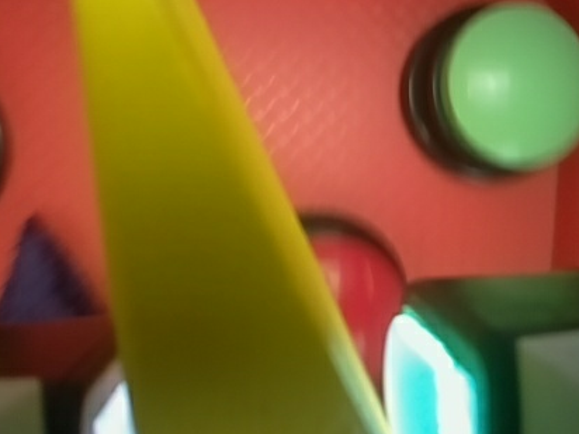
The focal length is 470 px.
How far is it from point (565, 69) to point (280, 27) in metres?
0.13

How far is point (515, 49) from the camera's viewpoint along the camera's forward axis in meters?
0.20

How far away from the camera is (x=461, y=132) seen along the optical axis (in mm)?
204

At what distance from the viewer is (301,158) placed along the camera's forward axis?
0.23 meters

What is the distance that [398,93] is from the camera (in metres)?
0.23

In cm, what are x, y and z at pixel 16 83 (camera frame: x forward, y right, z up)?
(20.5, -12.7, 6.2)

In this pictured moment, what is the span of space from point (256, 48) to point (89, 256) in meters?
0.13

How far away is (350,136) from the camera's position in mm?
228

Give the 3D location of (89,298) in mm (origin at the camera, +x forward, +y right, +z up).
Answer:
(221, -96, -39)

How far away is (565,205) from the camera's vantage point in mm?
240

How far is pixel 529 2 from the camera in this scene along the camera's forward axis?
0.746 ft

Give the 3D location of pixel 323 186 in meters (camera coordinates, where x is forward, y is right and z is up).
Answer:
(0.229, 0.017, 0.015)

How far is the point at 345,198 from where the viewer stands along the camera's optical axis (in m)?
0.23

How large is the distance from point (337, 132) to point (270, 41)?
0.06 m

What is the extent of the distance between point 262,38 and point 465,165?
0.12 metres

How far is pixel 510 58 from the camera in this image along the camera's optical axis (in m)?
0.20

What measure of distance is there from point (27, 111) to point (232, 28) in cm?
10.4
